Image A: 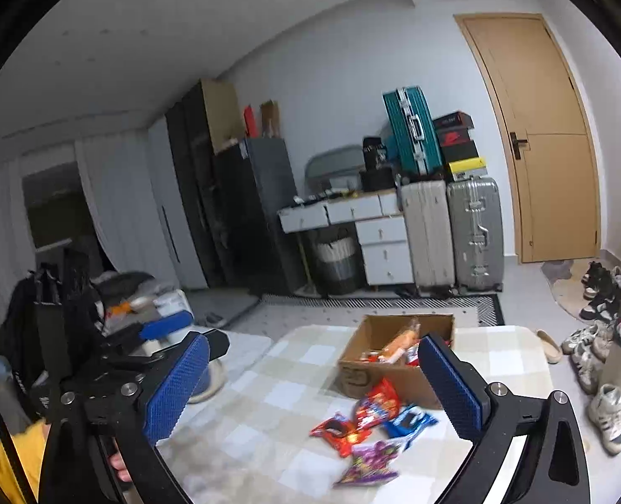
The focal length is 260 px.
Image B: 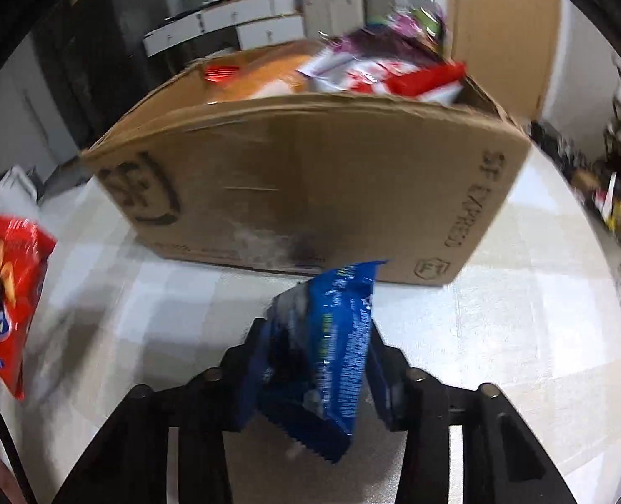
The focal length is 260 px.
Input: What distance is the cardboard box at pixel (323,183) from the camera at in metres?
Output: 0.10
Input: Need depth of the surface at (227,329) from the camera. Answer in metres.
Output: 0.15
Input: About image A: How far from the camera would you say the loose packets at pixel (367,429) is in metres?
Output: 0.37
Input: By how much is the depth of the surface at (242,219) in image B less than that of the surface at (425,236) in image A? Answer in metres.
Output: 1.67
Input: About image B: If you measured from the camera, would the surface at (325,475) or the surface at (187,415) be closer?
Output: surface at (187,415)
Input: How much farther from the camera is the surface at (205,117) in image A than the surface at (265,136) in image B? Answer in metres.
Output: 2.27
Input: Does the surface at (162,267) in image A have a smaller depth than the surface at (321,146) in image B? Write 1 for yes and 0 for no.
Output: 0
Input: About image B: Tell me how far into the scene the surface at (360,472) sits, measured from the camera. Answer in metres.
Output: 0.09
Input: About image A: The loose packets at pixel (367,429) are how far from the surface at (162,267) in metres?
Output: 3.71
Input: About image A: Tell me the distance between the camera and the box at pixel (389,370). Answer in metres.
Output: 0.40
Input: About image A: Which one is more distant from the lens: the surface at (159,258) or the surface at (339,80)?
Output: surface at (159,258)
